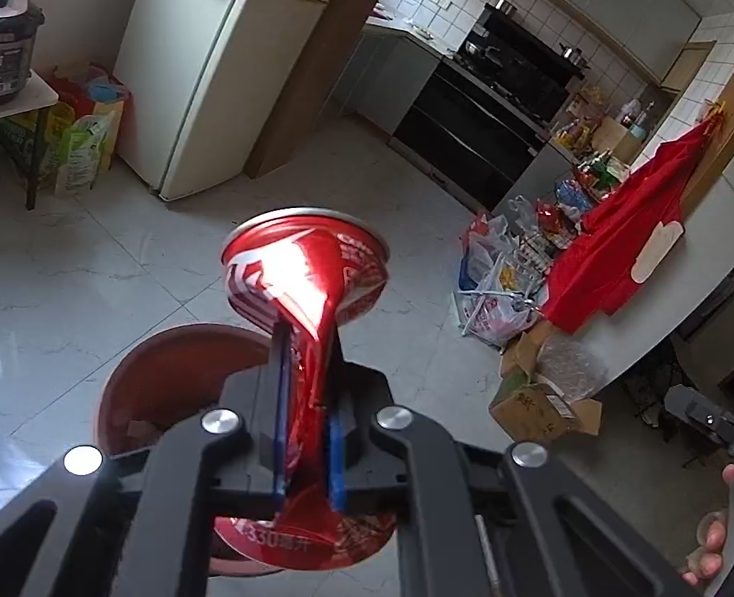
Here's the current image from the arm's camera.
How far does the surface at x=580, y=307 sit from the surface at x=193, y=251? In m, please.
1.47 metres
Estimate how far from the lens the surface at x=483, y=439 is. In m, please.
1.62 metres
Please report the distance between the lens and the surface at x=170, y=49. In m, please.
1.12 metres
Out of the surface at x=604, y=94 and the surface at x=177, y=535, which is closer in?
the surface at x=177, y=535
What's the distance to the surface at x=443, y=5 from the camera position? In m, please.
2.81 metres
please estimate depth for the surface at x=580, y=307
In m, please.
1.59 metres
